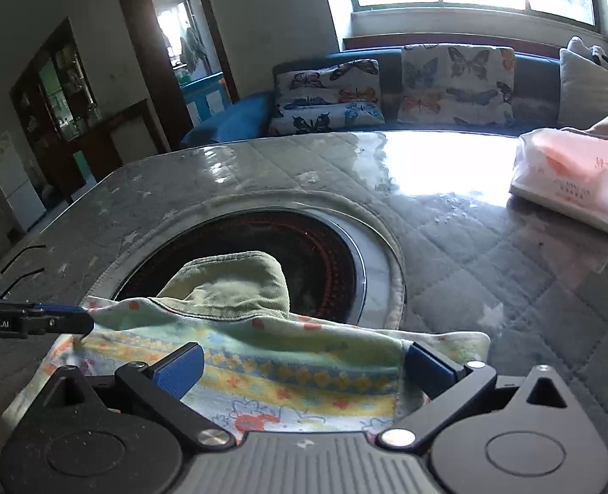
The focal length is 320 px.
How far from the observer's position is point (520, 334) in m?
0.146

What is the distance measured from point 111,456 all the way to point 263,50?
84.79 inches

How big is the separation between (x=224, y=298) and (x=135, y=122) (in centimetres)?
290.2

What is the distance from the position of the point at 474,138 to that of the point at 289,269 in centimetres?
31.9

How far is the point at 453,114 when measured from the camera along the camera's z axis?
4.330ft

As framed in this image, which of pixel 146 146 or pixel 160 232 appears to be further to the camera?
pixel 146 146

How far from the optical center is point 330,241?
0.852 ft

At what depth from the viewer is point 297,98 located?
1606mm

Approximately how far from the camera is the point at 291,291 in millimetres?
225

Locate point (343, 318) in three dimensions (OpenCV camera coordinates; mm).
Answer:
(25, 45, 195)

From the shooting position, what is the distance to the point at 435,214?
254 mm

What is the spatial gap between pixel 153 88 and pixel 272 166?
2495mm

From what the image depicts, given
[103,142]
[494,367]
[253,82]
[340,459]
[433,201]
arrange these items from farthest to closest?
[103,142], [253,82], [433,201], [494,367], [340,459]

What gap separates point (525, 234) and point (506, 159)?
148 mm

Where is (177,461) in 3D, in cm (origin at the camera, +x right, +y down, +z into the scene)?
(-2.3, 3.8, 4.4)

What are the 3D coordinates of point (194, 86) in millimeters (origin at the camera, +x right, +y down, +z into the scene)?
(-1144, -1702, 2871)

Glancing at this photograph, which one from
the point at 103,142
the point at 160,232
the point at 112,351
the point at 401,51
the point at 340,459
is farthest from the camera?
the point at 103,142

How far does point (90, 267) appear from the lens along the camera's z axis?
327 mm

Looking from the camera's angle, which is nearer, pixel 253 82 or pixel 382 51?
pixel 382 51

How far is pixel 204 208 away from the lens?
1.188ft

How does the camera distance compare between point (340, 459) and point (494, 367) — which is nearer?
point (340, 459)

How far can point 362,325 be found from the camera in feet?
0.606

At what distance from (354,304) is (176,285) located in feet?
0.468
